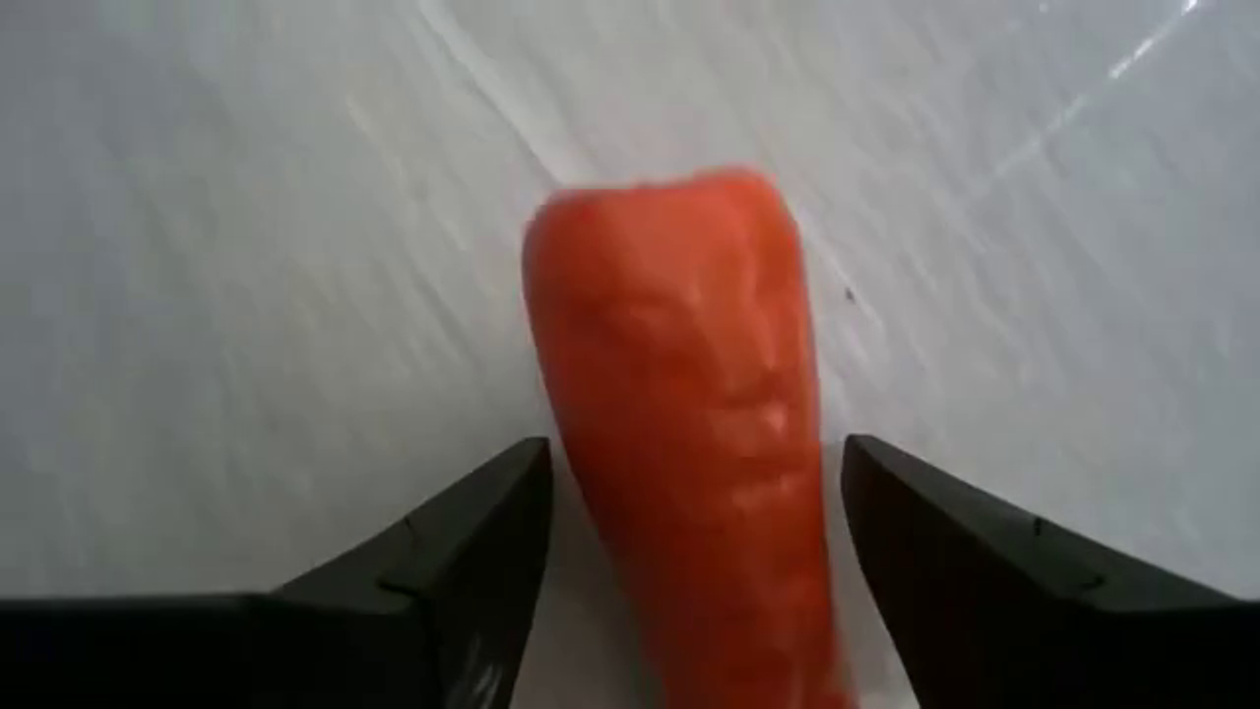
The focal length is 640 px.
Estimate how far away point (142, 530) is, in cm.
10.7
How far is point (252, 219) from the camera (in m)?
0.115
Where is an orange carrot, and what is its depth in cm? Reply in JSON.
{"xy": [688, 453], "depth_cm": 8.7}
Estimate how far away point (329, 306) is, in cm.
11.3
